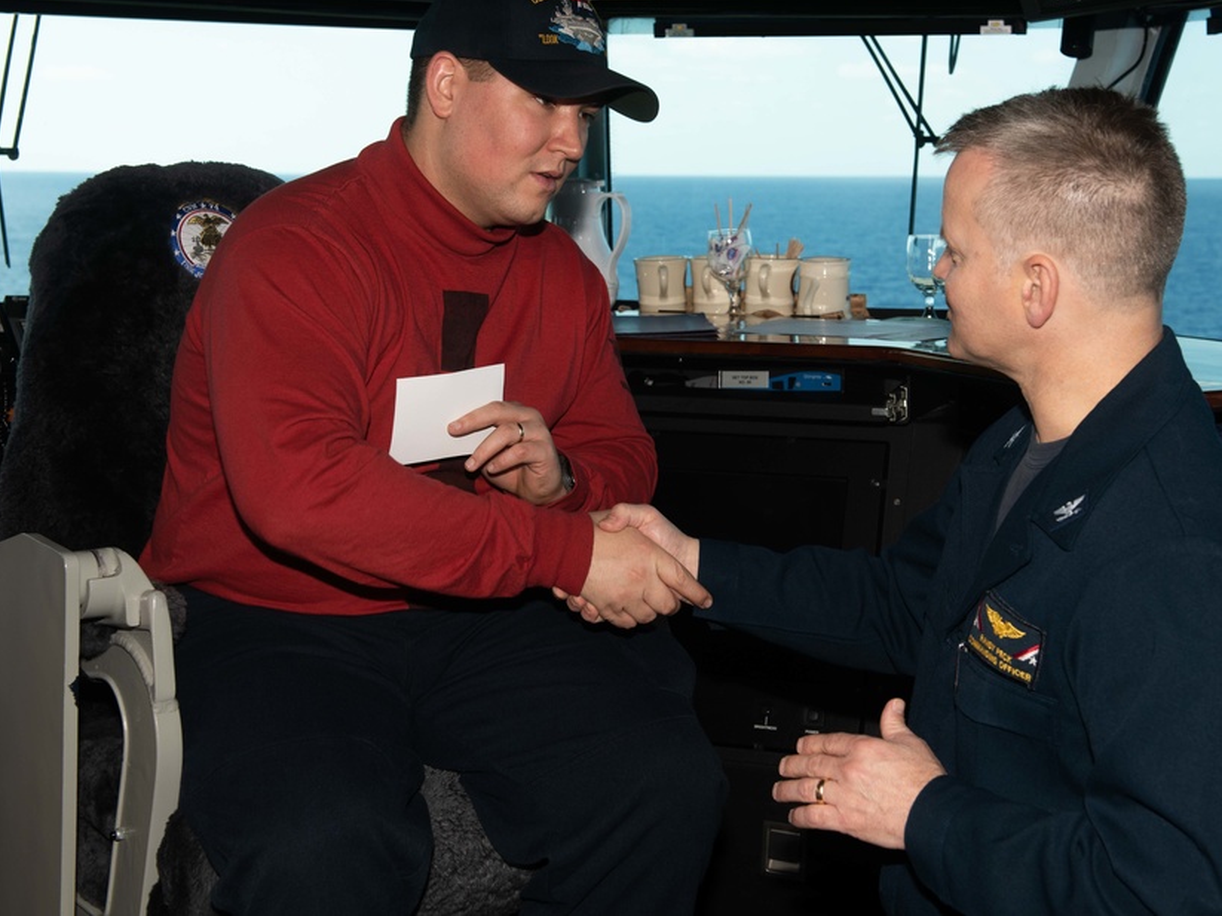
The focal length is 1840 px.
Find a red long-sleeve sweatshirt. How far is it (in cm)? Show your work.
Position in the image: (333, 398)
Edges: (141, 558), (605, 291)
Size in pixels = √((605 - 141)² + (558 - 291)²) = 535 px
Real size ≈ 57.9 cm
Depth = focal length · real size / size in pixels = 1840 · 57.9 / 535 = 199.1 cm
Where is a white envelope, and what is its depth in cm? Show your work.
Position in the image: (438, 411)
Edges: (389, 452), (502, 364)
Size in pixels = √((502 - 389)² + (452 - 364)²) = 143 px
Real size ≈ 16.0 cm
Depth = focal length · real size / size in pixels = 1840 · 16.0 / 143 = 205.9 cm
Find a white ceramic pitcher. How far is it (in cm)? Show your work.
Position in the image: (591, 224)
Edges: (570, 178), (619, 287)
Size in pixels = √((619 - 570)² + (287 - 178)²) = 120 px
Real size ≈ 19.8 cm
Depth = focal length · real size / size in pixels = 1840 · 19.8 / 120 = 303.6 cm
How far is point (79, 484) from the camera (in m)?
2.06
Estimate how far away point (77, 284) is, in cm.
209.4
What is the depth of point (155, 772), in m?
1.80
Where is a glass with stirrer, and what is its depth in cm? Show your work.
Position in the image: (729, 254)
Edges: (729, 202), (731, 319)
Size in pixels = √((731 - 729)² + (319 - 202)²) = 117 px
Real size ≈ 19.1 cm
Depth = focal length · real size / size in pixels = 1840 · 19.1 / 117 = 300.4 cm
